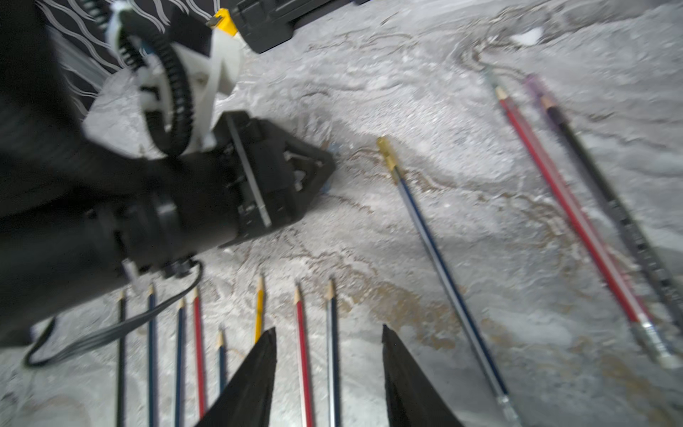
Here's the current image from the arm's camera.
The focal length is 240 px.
Measured only along the gripper's pointing direction, how far away from the fingertips is the red pencil at (304, 374) (inches)? Answer: 1.7 in along the approach axis.
For a straight-on approach to the red pencil at (304, 374), what lateral and vertical repositioning does the gripper need first (inches)? Answer: Move the gripper 0.8 in left and 3.5 in down.
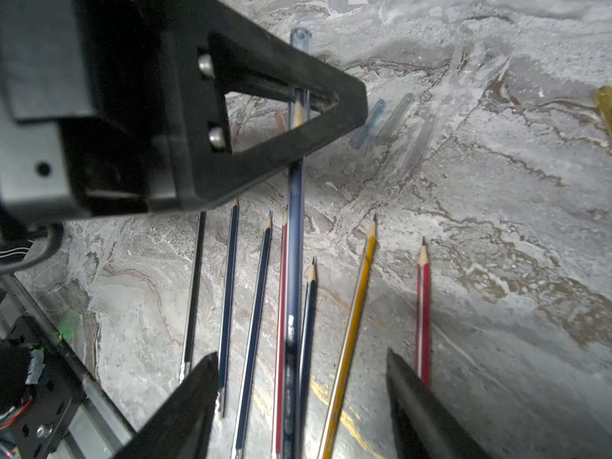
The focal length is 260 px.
Measured only along the gripper's pointing direction, how far away from the fingertips is the red pencil at (423, 265) (inches)? Answer: 3.1 in along the approach axis.
